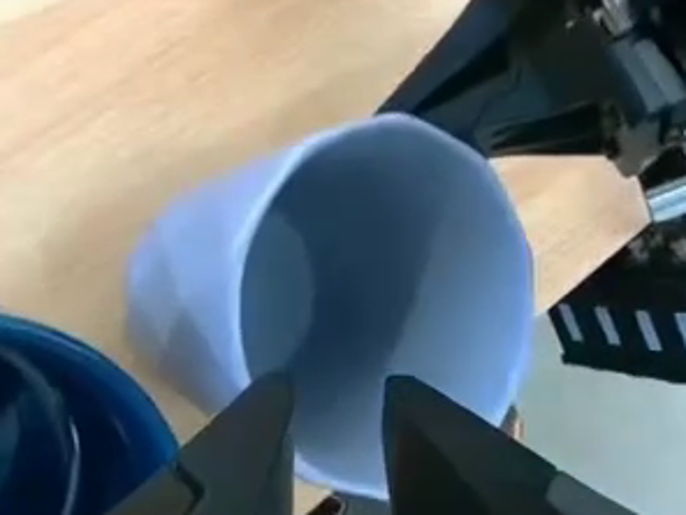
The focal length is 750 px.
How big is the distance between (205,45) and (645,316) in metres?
0.56

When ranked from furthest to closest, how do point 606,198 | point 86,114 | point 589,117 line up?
point 606,198 → point 86,114 → point 589,117

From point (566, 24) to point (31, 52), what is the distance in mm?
170

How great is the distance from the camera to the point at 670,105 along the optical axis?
193 millimetres

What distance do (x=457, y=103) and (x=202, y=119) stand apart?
0.336 feet

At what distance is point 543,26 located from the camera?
0.21 metres

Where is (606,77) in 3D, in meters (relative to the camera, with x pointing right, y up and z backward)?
(0.066, 0.046, -0.198)

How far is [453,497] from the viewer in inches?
2.99

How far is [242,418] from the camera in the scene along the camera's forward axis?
0.09 m

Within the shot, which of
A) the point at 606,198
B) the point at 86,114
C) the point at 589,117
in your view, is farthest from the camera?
the point at 606,198

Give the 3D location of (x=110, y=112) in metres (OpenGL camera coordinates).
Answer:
(-0.083, 0.052, -0.262)

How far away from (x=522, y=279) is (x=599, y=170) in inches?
7.63

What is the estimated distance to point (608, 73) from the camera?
0.648 ft

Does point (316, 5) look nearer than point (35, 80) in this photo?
No

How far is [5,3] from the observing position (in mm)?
373

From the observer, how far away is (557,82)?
20.7cm

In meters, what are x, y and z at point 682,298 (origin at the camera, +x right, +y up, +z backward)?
(0.289, -0.035, -0.670)

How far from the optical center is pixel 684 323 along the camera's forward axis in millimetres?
685

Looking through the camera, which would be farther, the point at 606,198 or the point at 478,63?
the point at 606,198

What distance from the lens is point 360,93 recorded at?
316 mm

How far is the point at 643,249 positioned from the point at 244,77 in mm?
486

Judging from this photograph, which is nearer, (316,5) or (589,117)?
(589,117)

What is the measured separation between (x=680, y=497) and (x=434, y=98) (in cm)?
218.4
